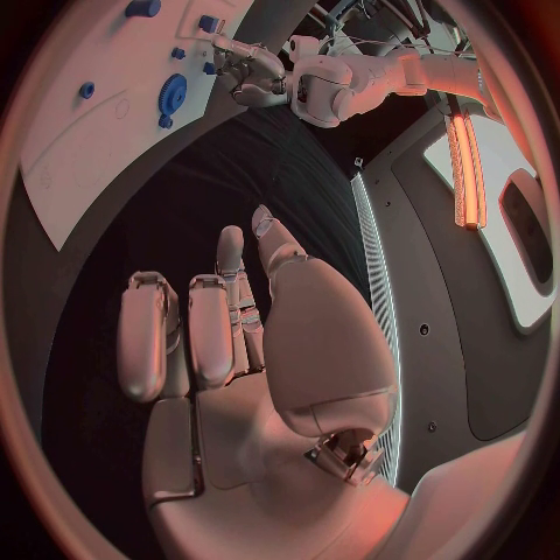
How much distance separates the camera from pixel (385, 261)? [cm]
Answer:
146.4
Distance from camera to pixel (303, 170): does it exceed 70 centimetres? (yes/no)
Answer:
yes
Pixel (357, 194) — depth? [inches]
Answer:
90.9
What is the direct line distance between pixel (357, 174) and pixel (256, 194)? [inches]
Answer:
103.9
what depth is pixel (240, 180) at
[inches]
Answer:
33.8
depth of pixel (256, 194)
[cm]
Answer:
89.4
